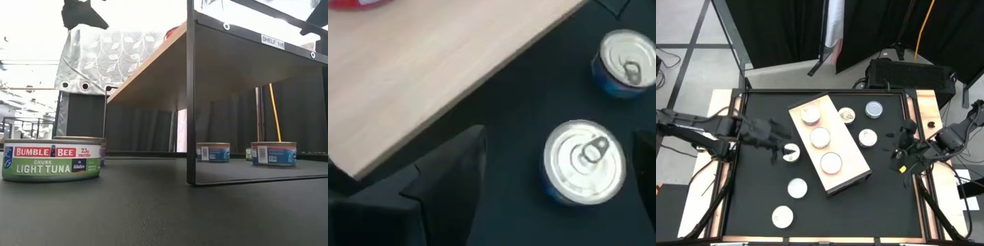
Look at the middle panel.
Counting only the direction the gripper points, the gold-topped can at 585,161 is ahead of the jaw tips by 0.170 m.
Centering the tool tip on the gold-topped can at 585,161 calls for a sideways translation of 0.043 m right.
